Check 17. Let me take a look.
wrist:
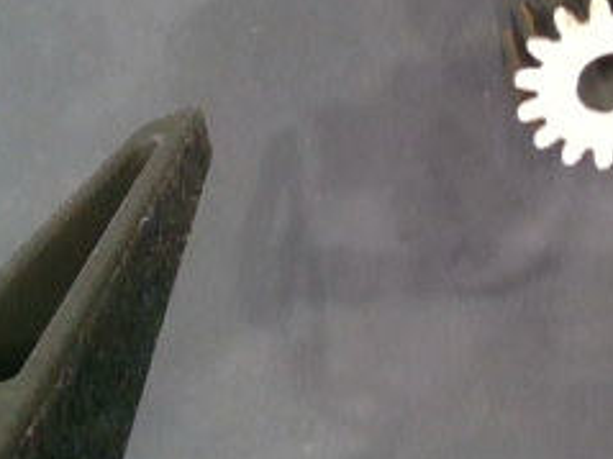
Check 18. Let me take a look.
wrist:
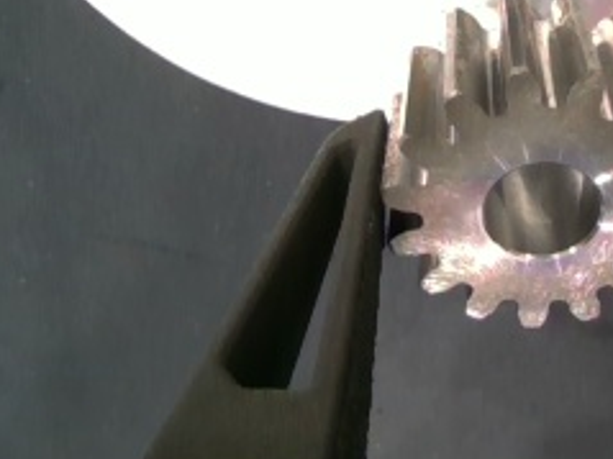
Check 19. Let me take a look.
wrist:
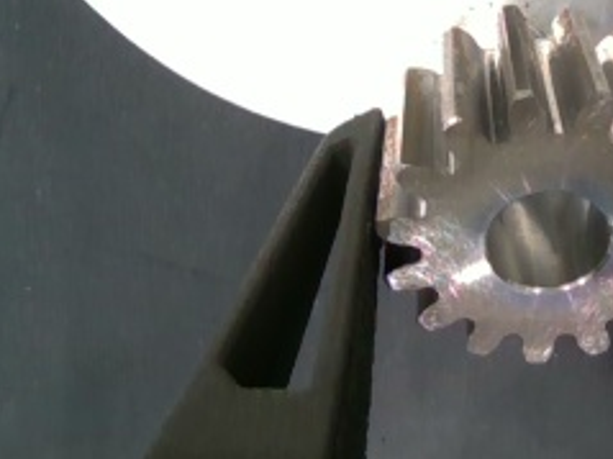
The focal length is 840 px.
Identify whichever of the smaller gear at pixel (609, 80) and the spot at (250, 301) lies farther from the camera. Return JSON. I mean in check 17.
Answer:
{"value": "spot at (250, 301)"}
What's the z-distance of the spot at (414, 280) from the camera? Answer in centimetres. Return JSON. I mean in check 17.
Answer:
{"value_cm": 23.7}
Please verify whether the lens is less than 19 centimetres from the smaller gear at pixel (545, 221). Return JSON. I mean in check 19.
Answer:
{"value": true}
